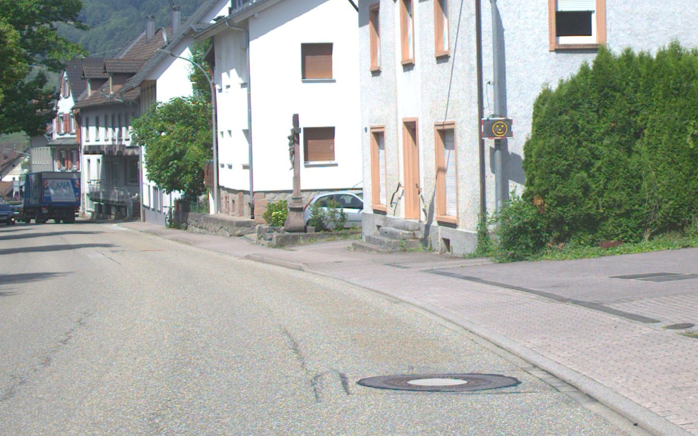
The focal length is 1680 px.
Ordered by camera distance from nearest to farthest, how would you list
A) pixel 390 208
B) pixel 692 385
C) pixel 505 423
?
pixel 505 423 → pixel 692 385 → pixel 390 208

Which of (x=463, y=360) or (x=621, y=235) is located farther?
(x=621, y=235)

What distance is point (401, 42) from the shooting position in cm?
4272

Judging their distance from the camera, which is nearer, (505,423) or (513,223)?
(505,423)

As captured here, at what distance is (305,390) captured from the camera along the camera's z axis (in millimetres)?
12821

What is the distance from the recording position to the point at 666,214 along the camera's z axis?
30.8 metres

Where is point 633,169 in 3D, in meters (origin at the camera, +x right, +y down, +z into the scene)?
(5.19, -0.87, 30.62)

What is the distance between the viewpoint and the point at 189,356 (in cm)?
1529

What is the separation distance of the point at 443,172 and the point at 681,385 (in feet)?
88.5

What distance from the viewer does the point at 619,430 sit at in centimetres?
1051

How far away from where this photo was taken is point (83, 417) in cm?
1122

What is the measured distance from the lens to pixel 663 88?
102ft

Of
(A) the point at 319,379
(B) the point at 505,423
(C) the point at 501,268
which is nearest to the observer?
(B) the point at 505,423

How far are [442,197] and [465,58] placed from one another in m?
3.87

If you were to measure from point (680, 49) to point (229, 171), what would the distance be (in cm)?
4128

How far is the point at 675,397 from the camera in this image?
37.8 ft

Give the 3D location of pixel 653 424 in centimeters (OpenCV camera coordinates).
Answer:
(193, 130, 1063)

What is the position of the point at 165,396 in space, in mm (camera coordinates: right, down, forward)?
(-1332, 1294, 12309)

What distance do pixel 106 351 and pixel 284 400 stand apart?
4208 millimetres

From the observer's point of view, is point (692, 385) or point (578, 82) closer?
point (692, 385)

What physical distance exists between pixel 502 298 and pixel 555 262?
23.7ft

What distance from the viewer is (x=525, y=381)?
43.1ft

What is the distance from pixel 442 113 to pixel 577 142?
8868 millimetres
